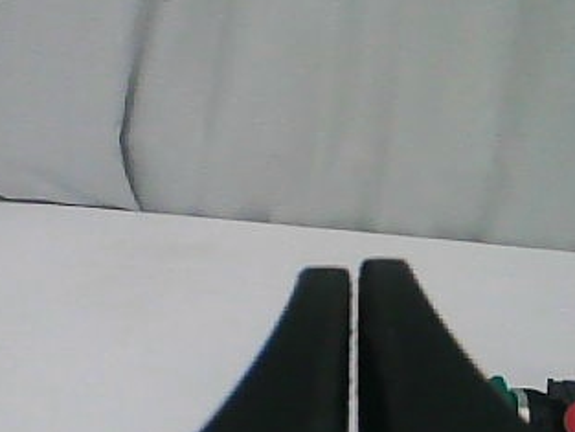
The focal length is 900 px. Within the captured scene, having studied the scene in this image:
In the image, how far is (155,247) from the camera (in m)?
0.67

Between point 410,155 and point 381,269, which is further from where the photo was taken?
point 410,155

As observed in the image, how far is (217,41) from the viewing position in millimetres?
653

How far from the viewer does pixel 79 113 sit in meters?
0.67

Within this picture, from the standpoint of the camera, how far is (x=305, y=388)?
0.280 feet

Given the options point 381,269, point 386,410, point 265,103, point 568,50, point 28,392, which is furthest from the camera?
point 265,103

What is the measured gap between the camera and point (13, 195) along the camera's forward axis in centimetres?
71.9

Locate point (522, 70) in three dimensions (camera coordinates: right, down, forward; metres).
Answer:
(0.169, -0.103, 0.633)

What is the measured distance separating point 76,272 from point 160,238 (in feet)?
0.24

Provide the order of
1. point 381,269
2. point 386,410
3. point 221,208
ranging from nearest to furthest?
point 386,410 → point 381,269 → point 221,208

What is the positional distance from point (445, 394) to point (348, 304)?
2.4 centimetres

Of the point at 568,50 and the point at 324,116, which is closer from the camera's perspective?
the point at 568,50

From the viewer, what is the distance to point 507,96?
0.65m

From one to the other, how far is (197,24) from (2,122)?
0.517 feet

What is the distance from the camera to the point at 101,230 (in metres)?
0.69

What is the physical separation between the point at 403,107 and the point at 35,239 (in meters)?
0.28

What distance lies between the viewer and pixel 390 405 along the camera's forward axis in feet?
0.27

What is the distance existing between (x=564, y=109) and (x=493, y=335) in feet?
0.58

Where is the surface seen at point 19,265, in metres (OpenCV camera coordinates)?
(-0.180, 0.031, 0.644)

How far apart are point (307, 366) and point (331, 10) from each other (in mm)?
560

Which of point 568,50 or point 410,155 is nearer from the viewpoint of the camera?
point 568,50

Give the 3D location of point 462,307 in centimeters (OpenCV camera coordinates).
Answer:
(11.8, 6.2, 61.5)

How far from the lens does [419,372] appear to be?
8.8 cm
